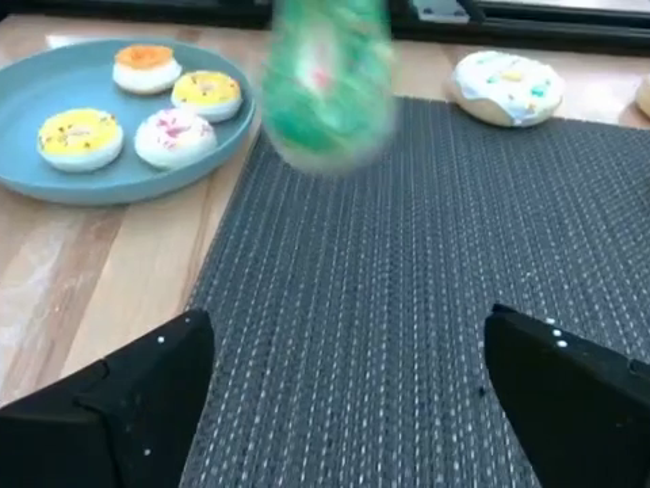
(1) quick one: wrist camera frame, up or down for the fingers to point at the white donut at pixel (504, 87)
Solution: Up
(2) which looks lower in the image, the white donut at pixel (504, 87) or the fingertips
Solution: The fingertips
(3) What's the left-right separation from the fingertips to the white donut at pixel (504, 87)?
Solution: Right: 13.2 cm
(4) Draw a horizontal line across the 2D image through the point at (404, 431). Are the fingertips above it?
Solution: Yes
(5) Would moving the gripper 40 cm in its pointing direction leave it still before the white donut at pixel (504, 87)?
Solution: No
